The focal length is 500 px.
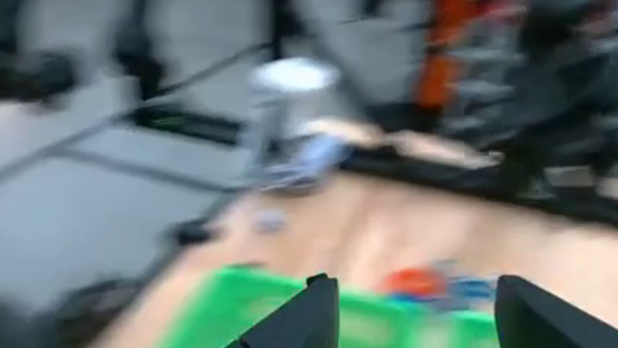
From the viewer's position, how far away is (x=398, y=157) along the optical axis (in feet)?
2.521

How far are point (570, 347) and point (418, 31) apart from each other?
8.959ft

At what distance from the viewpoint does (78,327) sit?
0.482m

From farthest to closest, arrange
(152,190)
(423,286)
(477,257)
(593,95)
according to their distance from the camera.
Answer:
(152,190)
(477,257)
(423,286)
(593,95)

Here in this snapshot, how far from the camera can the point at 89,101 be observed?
3.105m

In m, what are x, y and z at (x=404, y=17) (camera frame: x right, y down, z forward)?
(0.525, -0.841, 2.724)

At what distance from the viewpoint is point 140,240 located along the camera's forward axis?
6.501 feet

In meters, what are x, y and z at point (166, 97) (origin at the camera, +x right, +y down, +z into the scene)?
(-0.235, -0.127, 0.885)

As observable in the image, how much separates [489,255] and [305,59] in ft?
1.188

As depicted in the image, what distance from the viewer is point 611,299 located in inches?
21.37

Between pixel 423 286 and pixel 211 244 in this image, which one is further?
pixel 211 244

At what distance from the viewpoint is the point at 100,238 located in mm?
1986

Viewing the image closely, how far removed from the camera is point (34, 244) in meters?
1.943

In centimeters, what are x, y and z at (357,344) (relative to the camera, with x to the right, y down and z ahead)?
(2.7, 9.1, 26.1)

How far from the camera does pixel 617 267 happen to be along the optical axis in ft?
1.941

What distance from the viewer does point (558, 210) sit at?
698 mm

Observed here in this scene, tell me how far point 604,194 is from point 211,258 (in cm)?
58.8

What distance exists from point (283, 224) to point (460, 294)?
244 mm

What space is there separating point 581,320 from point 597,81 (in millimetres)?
387

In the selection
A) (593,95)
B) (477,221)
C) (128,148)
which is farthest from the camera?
(128,148)

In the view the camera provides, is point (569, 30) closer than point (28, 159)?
Yes

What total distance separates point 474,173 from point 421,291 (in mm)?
284

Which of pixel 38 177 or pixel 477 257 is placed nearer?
pixel 477 257
